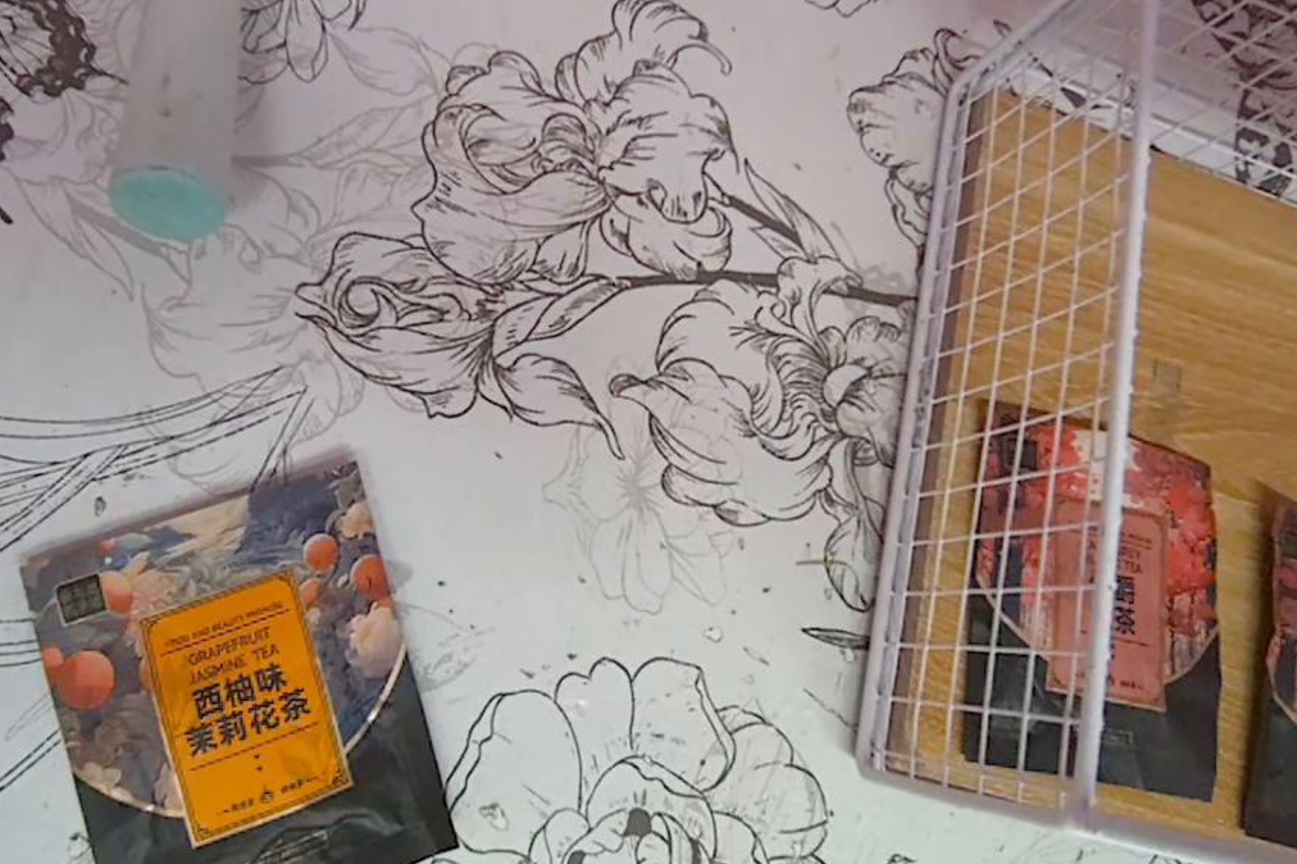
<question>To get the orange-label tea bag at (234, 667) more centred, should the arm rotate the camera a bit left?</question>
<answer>Yes</answer>
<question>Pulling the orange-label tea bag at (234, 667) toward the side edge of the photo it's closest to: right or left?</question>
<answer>Left</answer>
